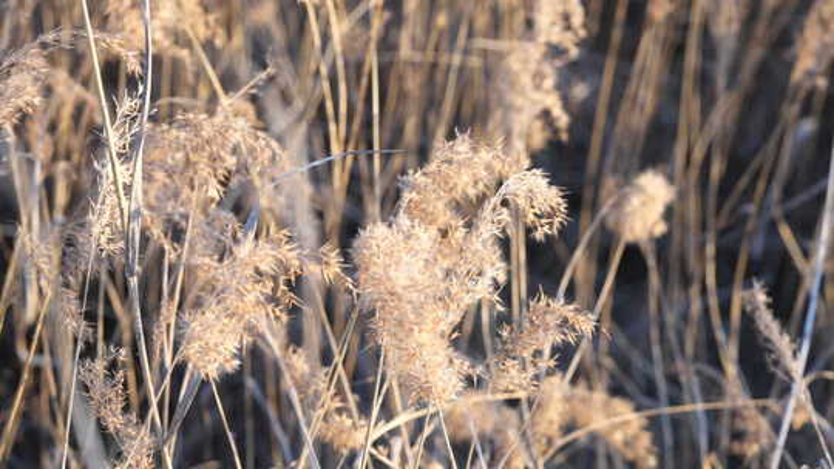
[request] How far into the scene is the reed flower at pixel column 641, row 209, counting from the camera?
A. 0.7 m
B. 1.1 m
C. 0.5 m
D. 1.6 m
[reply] D
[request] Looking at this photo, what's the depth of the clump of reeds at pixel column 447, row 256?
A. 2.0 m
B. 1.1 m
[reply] B
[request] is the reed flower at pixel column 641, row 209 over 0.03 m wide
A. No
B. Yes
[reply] B
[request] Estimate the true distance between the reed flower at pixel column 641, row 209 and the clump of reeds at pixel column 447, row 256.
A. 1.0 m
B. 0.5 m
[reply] B
